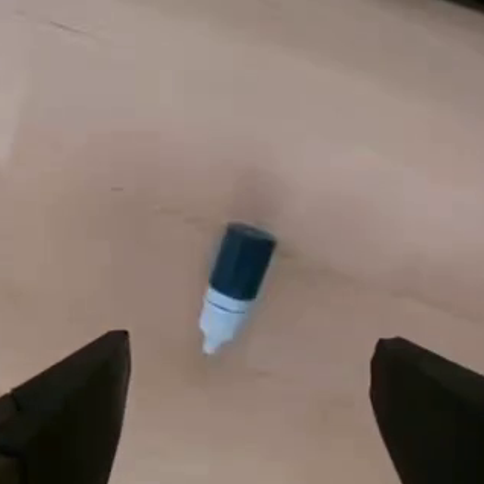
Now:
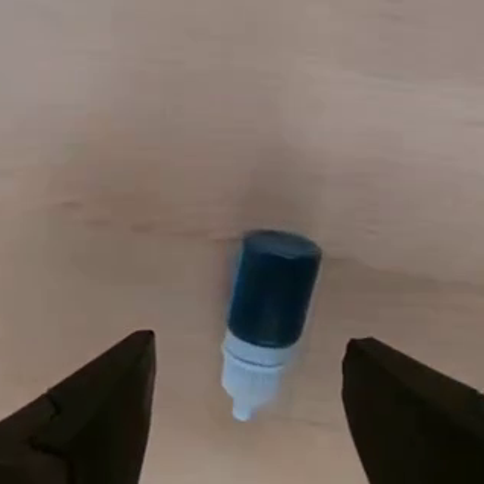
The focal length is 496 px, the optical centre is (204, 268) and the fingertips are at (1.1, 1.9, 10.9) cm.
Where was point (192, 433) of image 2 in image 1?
[171, 361]
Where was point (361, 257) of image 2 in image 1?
[304, 252]
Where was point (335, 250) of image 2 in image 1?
[287, 246]
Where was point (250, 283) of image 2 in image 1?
[228, 254]
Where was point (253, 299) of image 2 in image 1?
[227, 263]
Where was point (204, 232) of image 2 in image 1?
[200, 220]
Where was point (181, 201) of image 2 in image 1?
[189, 197]
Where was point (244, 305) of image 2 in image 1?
[222, 268]
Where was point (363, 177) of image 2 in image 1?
[311, 199]
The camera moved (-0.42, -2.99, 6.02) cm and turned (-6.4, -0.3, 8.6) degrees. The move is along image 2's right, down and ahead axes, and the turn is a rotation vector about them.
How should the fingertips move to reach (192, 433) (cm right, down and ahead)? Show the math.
Match in image 1: (171, 361)
Lens distortion: small
With the camera's turn undone = (171, 361) rotated by (6.4, 0.3, -8.6) degrees = (184, 308)
Disparity in y = 308 - 433 = -125 px
Pixels from centre = 308 - 268 = 40 px
Depth = (focal length * move down - pixels from centre * move ahead) / disparity = (496 * (-2.99) - 40 * 6.02) / (-125) = (-1483.04 - 240.8) / (-125) = -1723.84 / (-125) = 13.8 cm
Right of the camera = (x - centre x) * depth / focal length = (192 - 204) * 13.8 / 496 = -0.3 cm
Down from the camera = (y - centre y) * depth / focal length = (433 - 268) * 13.8 / 496 = 4.6 cm
From the fingertips = (right, down, depth) - fingertips = (-0.3, 4.6, 13.8) - (1.1, 1.9, 10.9) = (-1.4, 2.7, 2.9) cm
Between the fingers? no
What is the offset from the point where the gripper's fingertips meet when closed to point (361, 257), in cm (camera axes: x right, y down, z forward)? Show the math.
Match in image 1: (304, 252)
Lens distortion: small
With the camera's turn undone = (304, 252) rotated by (6.4, 0.3, -8.6) degrees = (300, 181)
Disparity in y = 181 - 257 = -76 px
Pixels from centre = 181 - 268 = -87 px
Depth = (focal length * move down - pixels from centre * move ahead) / disparity = (496 * (-2.99) - (-87) * 6.02) / (-76) = (-1483.04 - (-523.74)) / (-76) = -959.3 / (-76) = 12.6 cm
Right of the camera = (x - centre x) * depth / focal length = (361 - 204) * 12.6 / 496 = 4.0 cm
Down from the camera = (y - centre y) * depth / focal length = (257 - 268) * 12.6 / 496 = -0.3 cm
From the fingertips = (right, down, depth) - fingertips = (4.0, -0.3, 12.6) - (1.1, 1.9, 10.9) = (2.9, -2.2, 1.7) cm
Between the fingers? no
